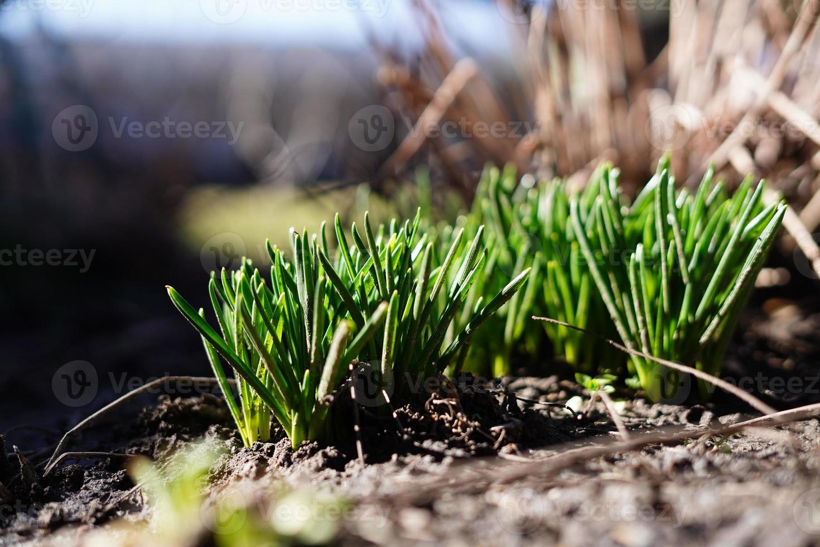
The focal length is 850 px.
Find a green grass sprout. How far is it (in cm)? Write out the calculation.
Position in the image: (339, 321)
Edge pixels: (211, 366), (526, 270)
Apparent size = √((526 − 211)² + (366 − 270)²) = 329 px
Actual size ≈ 12.0 cm
Depth = focal length × actual size ÷ apparent size = 850 × 12.0 ÷ 329 = 31.0 cm
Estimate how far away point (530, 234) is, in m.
0.377
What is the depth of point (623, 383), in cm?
36.7
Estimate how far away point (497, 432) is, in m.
0.301
